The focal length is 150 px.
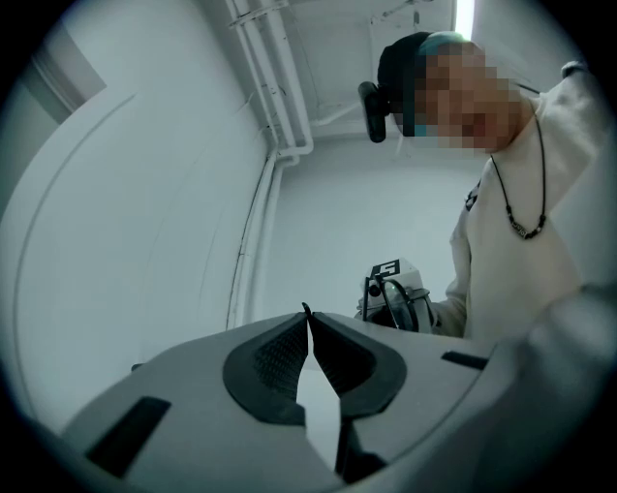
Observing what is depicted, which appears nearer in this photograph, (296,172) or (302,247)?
(302,247)

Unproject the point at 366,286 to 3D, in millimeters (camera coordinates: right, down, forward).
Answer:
(90, 62, 213)

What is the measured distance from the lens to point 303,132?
4.022ft

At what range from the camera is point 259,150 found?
1237 millimetres

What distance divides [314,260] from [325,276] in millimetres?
158

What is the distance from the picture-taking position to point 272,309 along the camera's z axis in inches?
40.83

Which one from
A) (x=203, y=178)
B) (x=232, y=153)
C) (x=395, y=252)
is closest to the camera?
(x=203, y=178)

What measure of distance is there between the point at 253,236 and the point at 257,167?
0.691m

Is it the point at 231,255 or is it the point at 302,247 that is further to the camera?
the point at 302,247

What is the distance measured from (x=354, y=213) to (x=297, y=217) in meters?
0.504

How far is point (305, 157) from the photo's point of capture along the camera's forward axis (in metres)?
1.645

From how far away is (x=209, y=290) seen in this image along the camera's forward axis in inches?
27.79

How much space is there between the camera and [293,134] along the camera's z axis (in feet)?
4.376

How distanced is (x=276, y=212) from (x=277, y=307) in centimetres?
85.8

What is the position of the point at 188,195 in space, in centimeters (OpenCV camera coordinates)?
(-59.3, -25.2, 57.9)

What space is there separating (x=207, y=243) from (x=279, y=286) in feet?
1.971

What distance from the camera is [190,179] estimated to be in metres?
0.578

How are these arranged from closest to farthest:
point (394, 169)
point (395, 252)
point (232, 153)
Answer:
point (232, 153)
point (395, 252)
point (394, 169)

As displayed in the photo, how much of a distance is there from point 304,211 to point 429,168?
1561mm

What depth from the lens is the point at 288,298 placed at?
1052 mm

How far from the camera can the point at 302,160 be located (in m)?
1.631

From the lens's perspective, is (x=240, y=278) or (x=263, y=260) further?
(x=263, y=260)

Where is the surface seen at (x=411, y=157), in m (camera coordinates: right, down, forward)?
(1.246, -1.079, 1.389)
